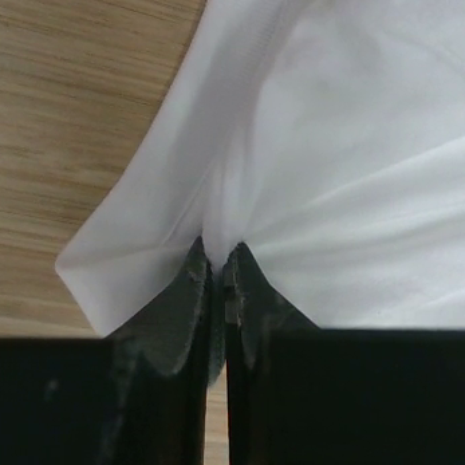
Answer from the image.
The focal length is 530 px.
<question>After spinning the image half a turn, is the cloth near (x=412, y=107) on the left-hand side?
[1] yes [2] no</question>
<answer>[1]</answer>
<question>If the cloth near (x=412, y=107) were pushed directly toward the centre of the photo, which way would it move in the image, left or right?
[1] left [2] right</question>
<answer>[1]</answer>
